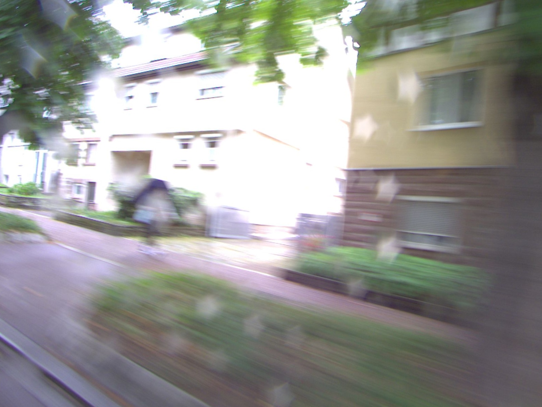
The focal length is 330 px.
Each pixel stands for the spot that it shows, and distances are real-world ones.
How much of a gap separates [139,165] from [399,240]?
15.1 metres

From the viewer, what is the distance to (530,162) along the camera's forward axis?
192 cm

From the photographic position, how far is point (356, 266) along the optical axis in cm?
631

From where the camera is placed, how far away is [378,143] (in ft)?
27.5

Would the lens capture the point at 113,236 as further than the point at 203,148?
No

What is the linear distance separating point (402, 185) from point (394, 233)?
3.70 feet

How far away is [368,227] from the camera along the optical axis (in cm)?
835

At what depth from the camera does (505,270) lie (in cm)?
195

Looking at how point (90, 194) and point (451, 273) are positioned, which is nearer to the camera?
point (451, 273)

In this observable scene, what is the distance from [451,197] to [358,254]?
2.38 m

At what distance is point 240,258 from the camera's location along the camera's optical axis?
29.2 ft

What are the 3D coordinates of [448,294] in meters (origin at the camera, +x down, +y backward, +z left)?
(1.41, -5.16, -2.85)

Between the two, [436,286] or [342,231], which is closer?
[436,286]

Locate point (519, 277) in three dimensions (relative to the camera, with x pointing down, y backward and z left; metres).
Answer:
(0.42, -1.91, -1.49)

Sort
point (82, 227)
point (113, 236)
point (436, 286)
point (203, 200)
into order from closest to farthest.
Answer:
point (436, 286)
point (113, 236)
point (82, 227)
point (203, 200)

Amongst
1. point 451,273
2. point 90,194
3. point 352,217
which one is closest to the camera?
point 451,273

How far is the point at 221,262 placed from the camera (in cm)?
807

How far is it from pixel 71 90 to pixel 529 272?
10416mm

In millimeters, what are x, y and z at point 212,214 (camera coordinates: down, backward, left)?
(403, -12343, 2124)

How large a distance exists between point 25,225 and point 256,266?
5.31 m

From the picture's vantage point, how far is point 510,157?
1.97m

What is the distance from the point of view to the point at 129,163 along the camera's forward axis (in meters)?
18.3

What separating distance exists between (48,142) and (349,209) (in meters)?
7.27
